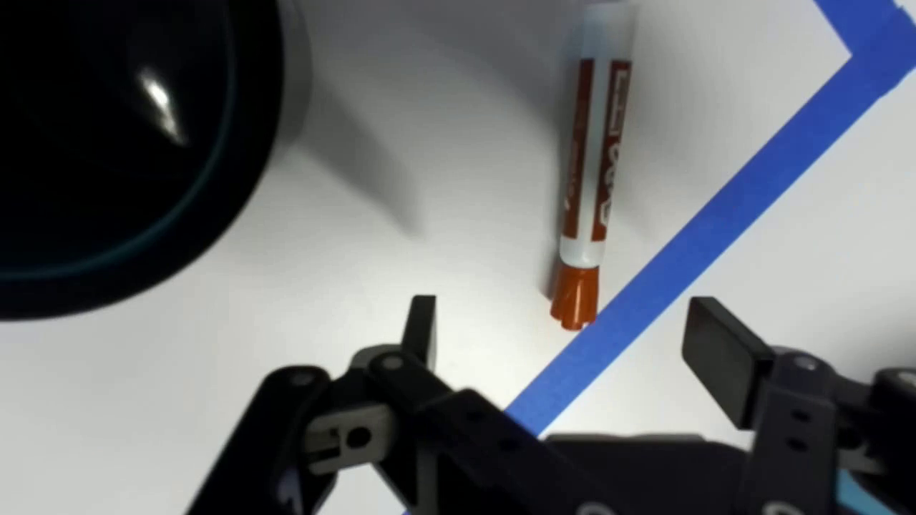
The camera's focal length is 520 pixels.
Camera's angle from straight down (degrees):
22
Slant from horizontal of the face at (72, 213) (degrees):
87
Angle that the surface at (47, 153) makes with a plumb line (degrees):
9
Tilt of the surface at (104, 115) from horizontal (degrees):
20
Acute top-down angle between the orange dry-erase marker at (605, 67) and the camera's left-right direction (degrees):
87
